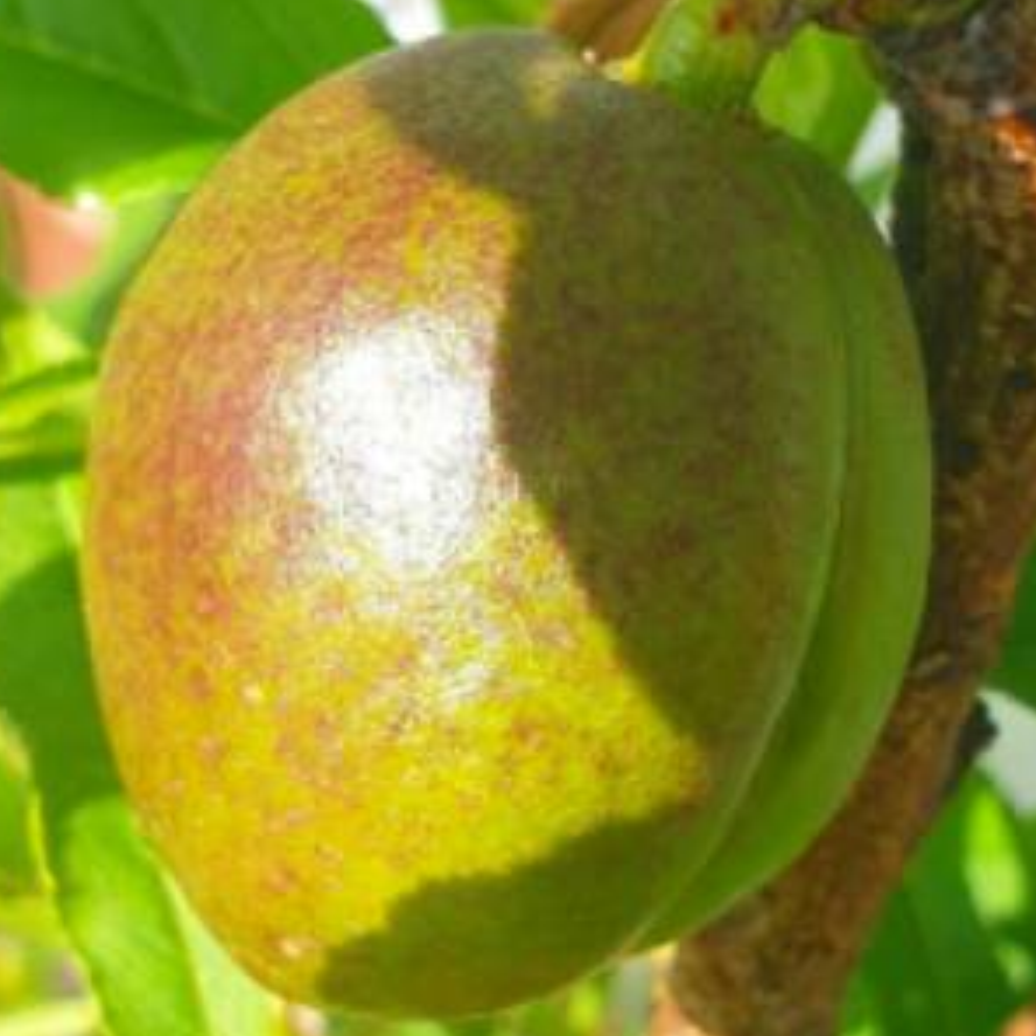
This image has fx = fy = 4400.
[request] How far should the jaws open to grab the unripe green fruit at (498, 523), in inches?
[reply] about 1.6 inches
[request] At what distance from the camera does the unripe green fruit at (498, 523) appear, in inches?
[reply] about 7.3 inches
